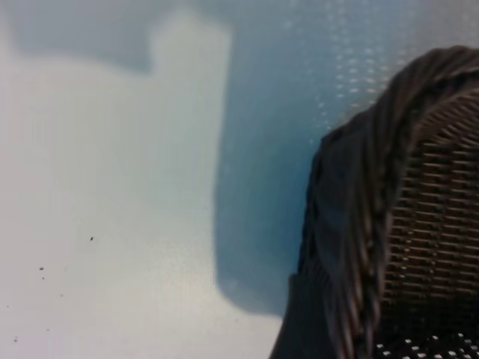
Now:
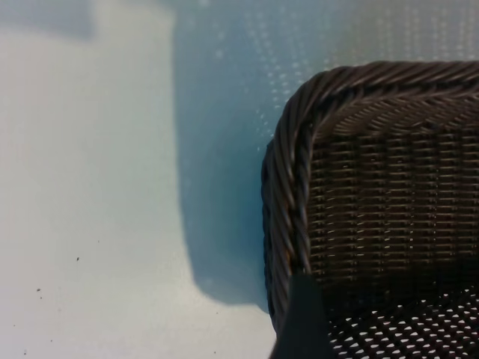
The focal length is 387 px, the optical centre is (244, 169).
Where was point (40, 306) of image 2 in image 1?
[38, 286]
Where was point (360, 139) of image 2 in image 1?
[425, 146]
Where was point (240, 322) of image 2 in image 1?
[260, 334]
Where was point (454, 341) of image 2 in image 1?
out of view
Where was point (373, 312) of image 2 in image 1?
[407, 340]
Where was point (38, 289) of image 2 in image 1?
[41, 268]
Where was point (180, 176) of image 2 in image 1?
[221, 158]
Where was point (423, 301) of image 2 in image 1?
[460, 334]
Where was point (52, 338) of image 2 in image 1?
[46, 326]
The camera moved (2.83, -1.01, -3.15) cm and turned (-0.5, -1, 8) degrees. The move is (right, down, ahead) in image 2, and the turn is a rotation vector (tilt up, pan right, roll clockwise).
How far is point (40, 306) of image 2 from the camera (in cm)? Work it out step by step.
In image 1: (38, 286)
Lens distortion: small
Corrected for the turn = (38, 286) rotated by (0.5, 1, -8) degrees = (65, 308)
Parallax in x = 65 - 40 = 25 px
Pixels from centre = 65 - 244 = -179 px
Depth = (focal length * move right - pixels from centre * move ahead) / parallax = (387 * 2.83 - (-179) * (-3.15)) / 25 = (1095.21 - 563.85) / 25 = 531.36 / 25 = 21.3 cm
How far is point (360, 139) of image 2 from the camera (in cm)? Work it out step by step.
In image 1: (425, 146)
Lens distortion: small
Corrected for the turn = (425, 146) rotated by (0.5, 1, -8) degrees = (428, 117)
Parallax in x = 428 - 360 = 68 px
Pixels from centre = 428 - 244 = 184 px
Depth = (focal length * move right - pixels from centre * move ahead) / parallax = (387 * 2.83 - 184 * (-3.15)) / 68 = (1095.21 - (-579.6)) / 68 = 1674.81 / 68 = 24.6 cm
